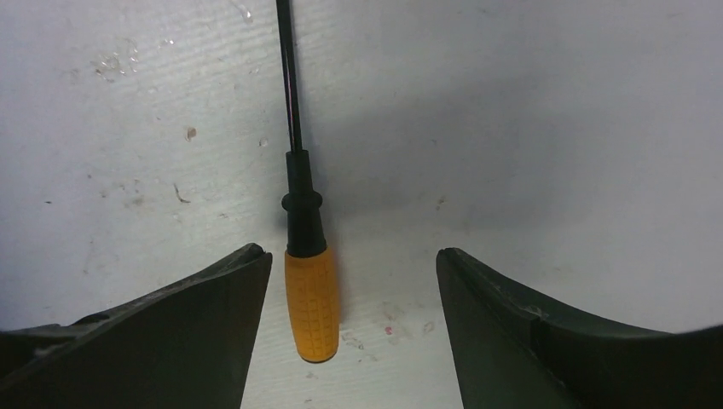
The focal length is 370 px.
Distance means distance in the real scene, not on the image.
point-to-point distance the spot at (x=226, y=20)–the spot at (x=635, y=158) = 0.167 metres
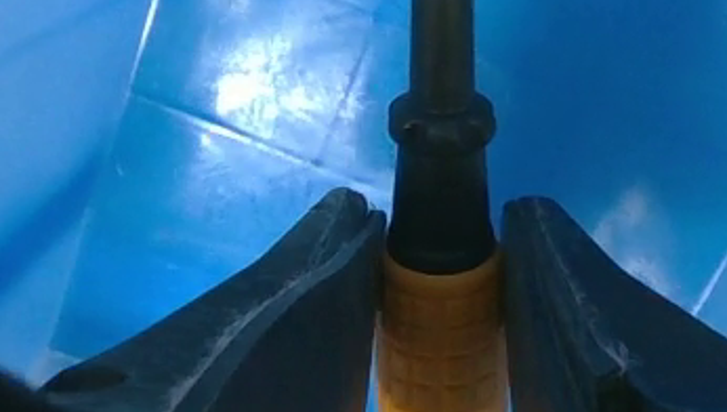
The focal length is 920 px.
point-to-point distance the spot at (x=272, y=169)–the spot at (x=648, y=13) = 0.080 metres
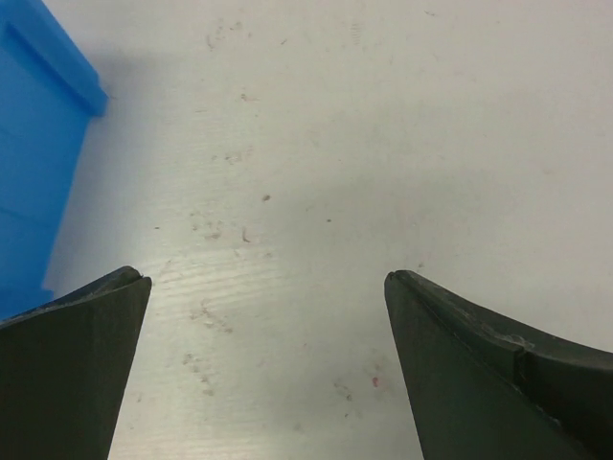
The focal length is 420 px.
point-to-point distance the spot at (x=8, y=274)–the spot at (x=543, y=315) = 0.307 metres
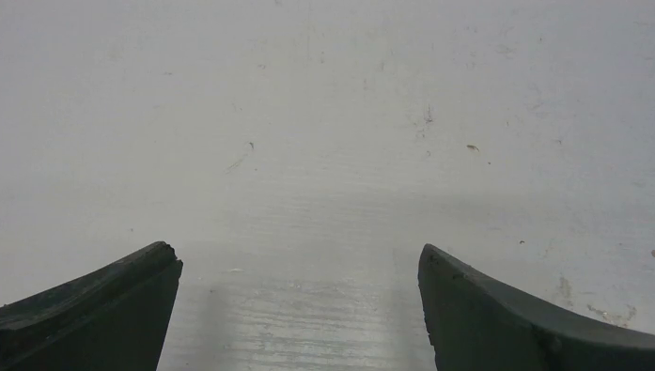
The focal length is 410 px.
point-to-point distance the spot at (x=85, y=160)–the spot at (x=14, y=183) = 0.038 metres
